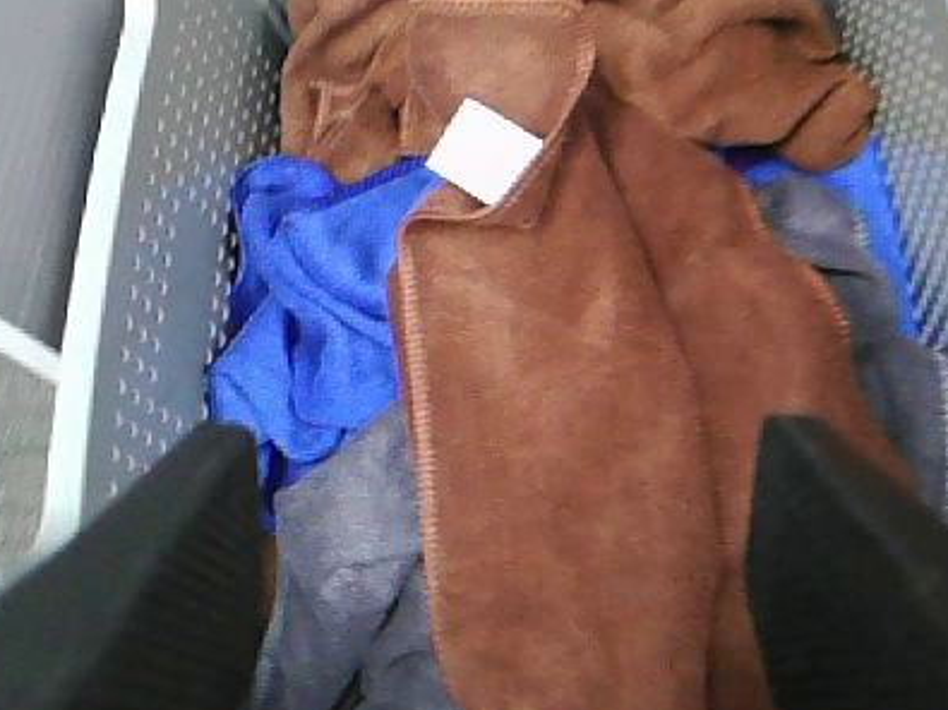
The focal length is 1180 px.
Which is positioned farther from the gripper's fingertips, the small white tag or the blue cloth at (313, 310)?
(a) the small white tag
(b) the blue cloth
b
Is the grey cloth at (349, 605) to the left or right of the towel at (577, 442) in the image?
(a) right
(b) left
b
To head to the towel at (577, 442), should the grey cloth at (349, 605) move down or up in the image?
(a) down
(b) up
b
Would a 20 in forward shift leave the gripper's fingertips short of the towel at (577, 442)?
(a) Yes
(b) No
b
